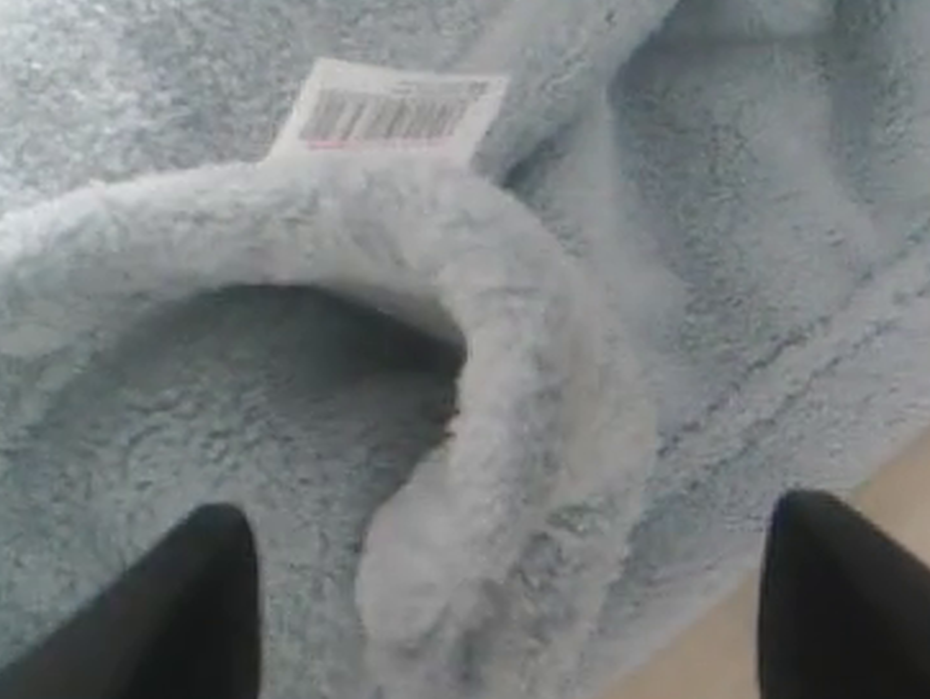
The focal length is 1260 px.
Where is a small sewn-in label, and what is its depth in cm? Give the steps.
Pixel: (353, 109)
Endpoints: (293, 107), (493, 115)
Apparent span = sqrt((493 - 293)^2 + (115 - 107)^2) = 200 px
Real span ≈ 3.1 cm
Depth = focal length * real span / apparent span = 1260 * 3.1 / 200 = 19.5 cm
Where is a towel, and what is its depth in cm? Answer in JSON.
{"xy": [851, 32], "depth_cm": 21.8}
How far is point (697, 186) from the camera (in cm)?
20.8
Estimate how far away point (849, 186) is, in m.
0.210
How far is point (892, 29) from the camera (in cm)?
21.7
